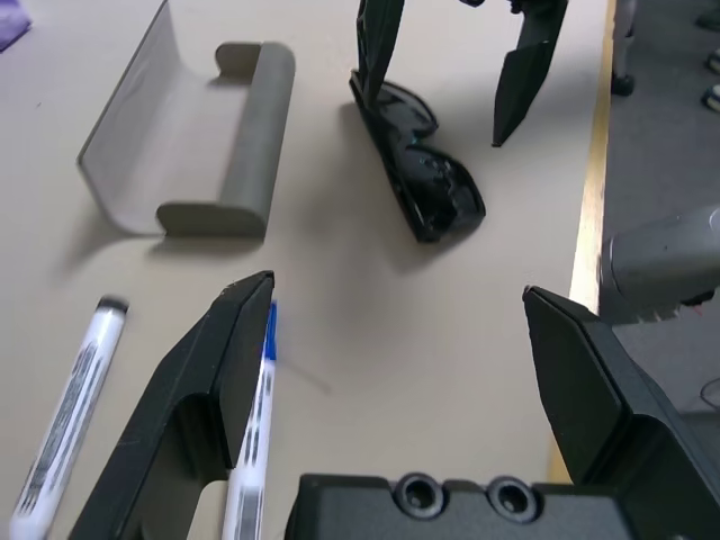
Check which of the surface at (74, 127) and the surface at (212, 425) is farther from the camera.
the surface at (74, 127)
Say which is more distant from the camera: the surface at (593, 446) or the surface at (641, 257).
the surface at (641, 257)
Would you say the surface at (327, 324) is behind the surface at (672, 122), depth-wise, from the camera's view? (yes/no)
no
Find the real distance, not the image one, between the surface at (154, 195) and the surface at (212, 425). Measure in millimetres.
around 225 millimeters
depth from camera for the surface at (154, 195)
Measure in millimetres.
around 270 millimeters
